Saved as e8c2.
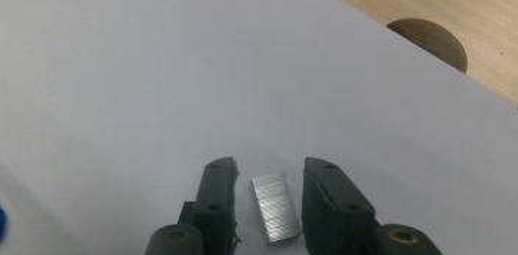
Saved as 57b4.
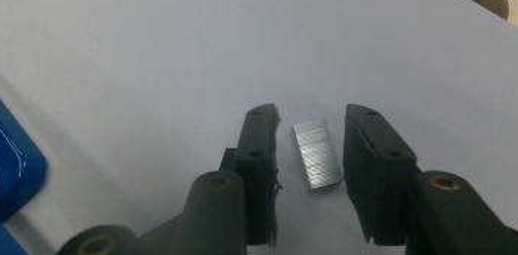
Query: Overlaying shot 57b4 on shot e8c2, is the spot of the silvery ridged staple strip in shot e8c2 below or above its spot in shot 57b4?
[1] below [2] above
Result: 1
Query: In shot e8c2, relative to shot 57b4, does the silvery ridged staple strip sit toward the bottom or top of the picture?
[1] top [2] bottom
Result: 2
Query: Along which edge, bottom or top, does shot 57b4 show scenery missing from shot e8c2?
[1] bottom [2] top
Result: 1
